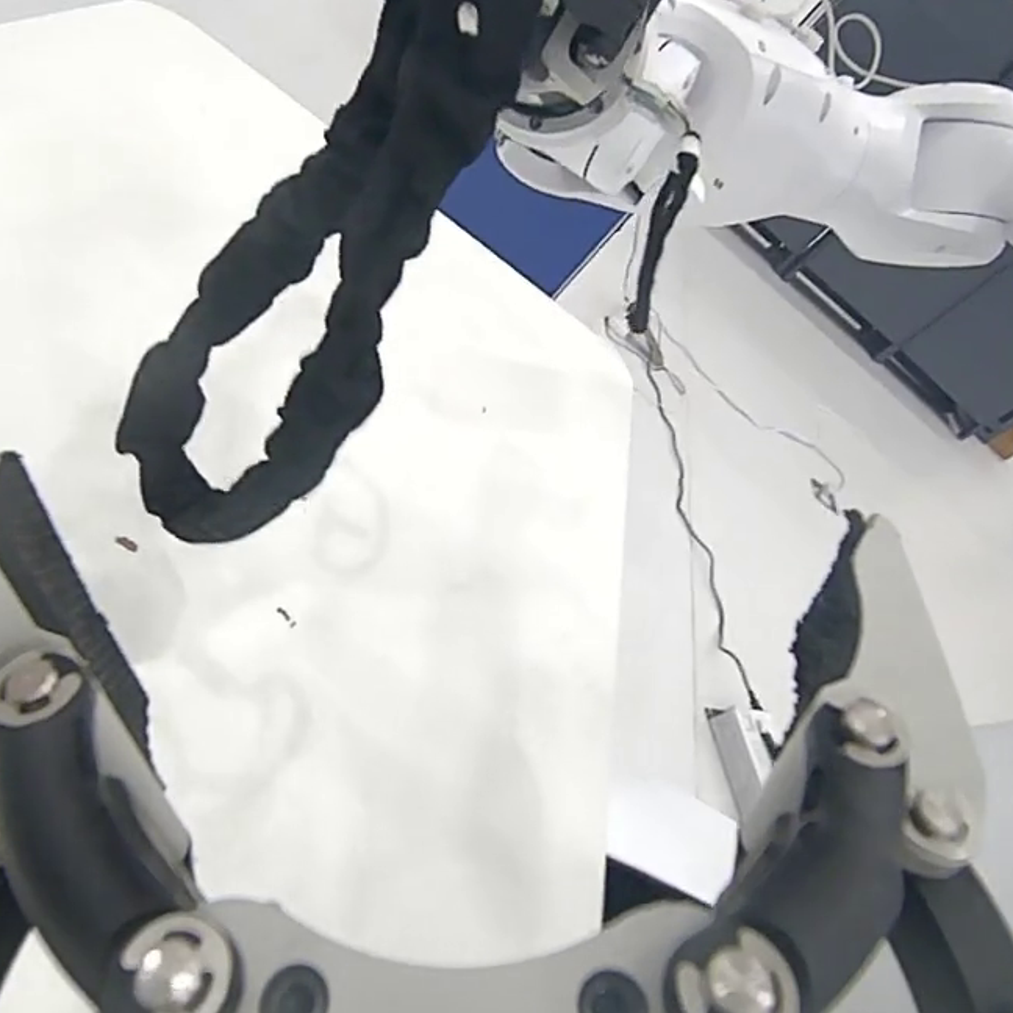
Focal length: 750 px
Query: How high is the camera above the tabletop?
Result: 0.304 meters
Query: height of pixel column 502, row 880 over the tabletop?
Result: 0.000 meters
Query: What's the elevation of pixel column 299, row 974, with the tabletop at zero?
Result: 0.238 meters
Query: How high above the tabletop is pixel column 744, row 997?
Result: 0.260 meters
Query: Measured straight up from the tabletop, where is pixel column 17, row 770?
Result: 0.224 meters
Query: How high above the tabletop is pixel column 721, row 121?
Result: 0.264 meters
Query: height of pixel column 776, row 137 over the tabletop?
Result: 0.274 meters
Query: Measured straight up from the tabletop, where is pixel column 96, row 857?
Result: 0.227 meters
